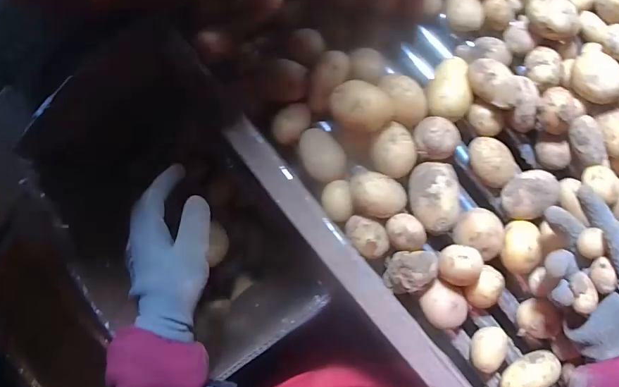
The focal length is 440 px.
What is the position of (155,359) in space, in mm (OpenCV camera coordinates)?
(-130, 132, 323)

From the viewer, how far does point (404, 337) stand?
0.36 meters

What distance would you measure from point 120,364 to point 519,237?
1.228 ft

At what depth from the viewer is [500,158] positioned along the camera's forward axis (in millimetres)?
382

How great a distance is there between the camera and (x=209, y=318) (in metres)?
0.66

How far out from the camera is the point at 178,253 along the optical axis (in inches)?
14.52

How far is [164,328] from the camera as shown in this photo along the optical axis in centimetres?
33.9

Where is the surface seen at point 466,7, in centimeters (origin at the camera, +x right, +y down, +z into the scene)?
(16.1, -20.4, 41.5)

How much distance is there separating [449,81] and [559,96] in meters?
0.11

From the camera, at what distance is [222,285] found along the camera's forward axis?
2.240ft

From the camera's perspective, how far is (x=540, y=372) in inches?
13.57

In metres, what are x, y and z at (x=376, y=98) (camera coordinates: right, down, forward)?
(0.058, -0.086, 0.381)

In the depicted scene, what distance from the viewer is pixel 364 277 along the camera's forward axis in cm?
37.1

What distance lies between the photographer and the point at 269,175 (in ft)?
1.28
